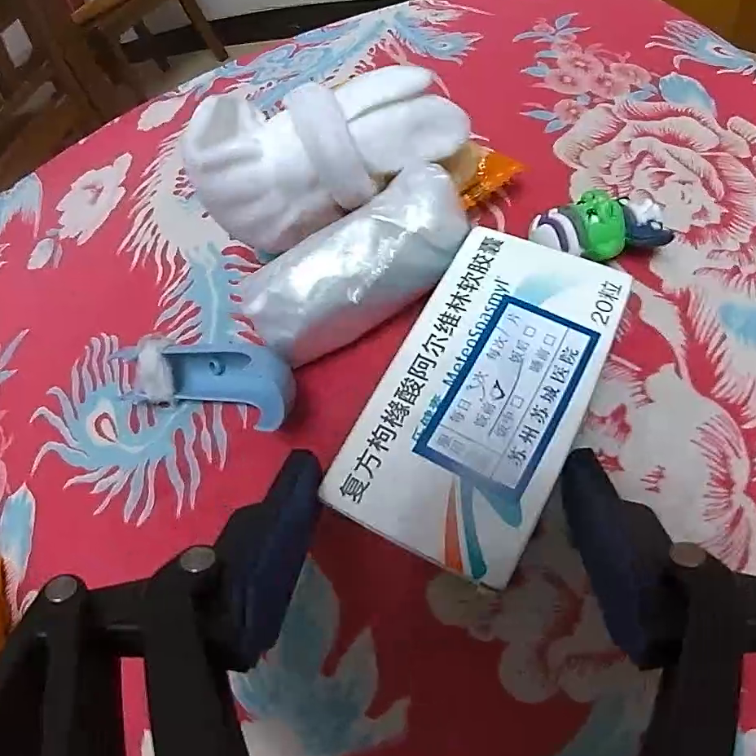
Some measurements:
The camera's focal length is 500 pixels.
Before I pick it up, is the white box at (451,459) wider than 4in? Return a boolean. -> False
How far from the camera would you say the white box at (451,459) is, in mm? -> It's 113mm away.
